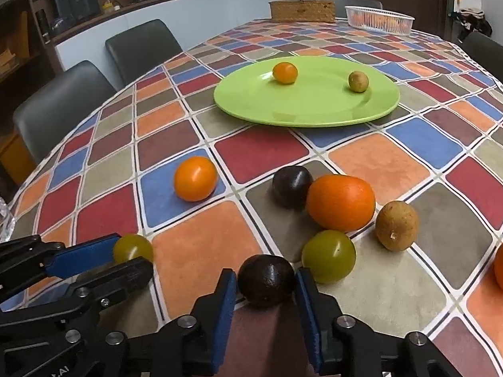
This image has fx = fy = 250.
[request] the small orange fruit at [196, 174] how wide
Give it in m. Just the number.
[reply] 0.031
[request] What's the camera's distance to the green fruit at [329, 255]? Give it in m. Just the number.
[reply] 0.115
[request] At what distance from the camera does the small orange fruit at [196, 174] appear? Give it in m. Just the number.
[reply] 0.161
